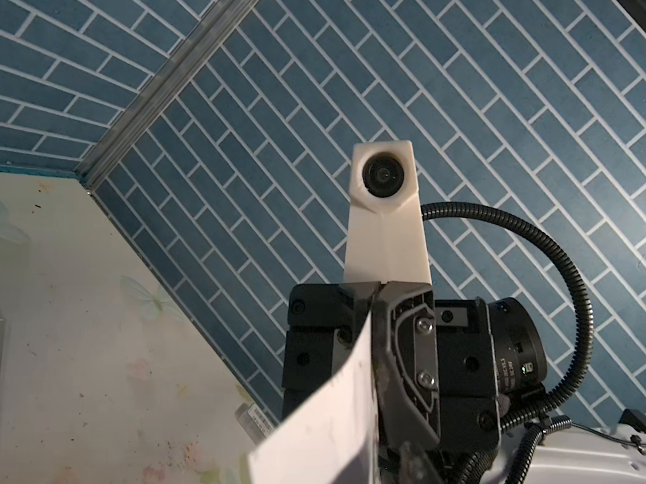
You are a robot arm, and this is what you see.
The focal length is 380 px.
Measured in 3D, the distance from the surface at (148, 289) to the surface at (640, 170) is 31.9 inches.
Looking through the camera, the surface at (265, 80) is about 26.8 inches away.
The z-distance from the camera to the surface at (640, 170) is 22.6 inches.
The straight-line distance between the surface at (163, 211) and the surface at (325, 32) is 16.7 inches.
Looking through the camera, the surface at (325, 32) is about 25.8 inches away.
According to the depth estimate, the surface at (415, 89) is 25.0 inches from the camera.
